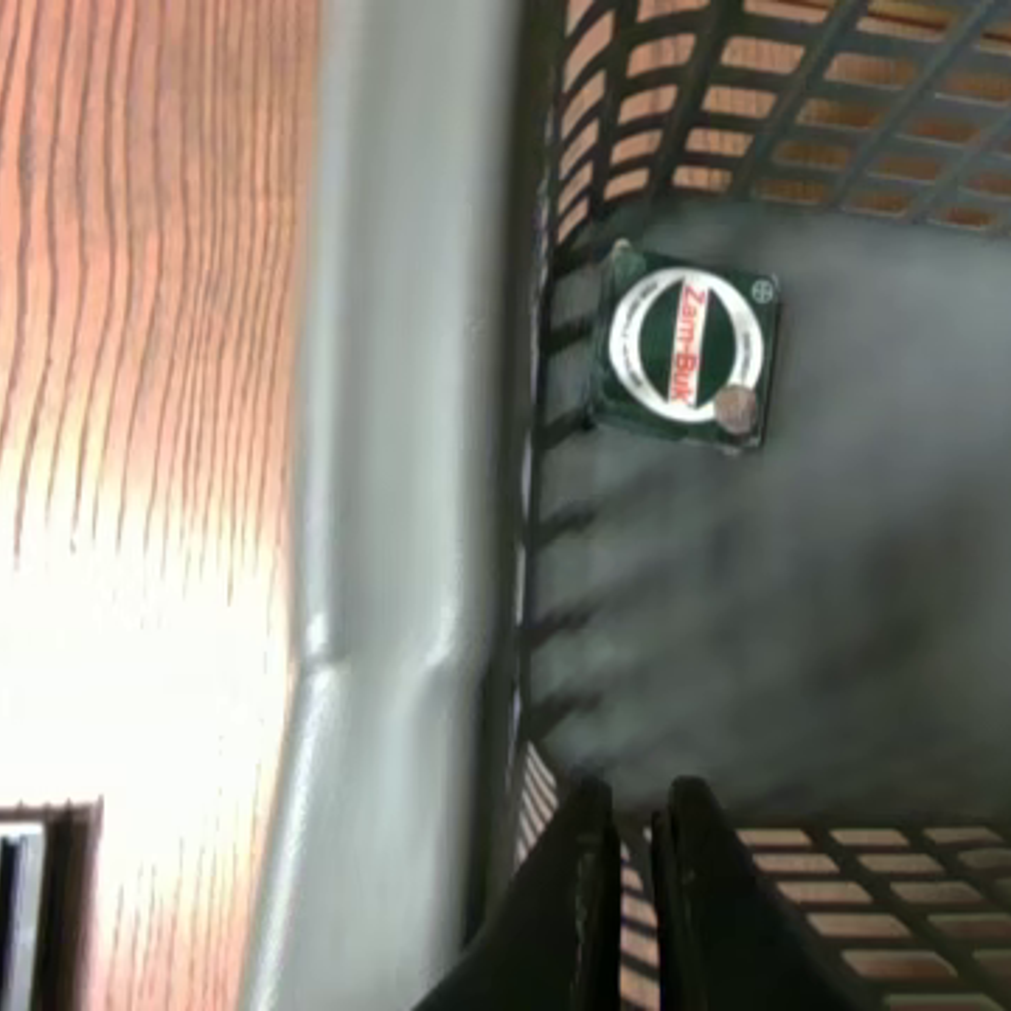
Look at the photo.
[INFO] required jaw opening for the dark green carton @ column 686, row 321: 63mm
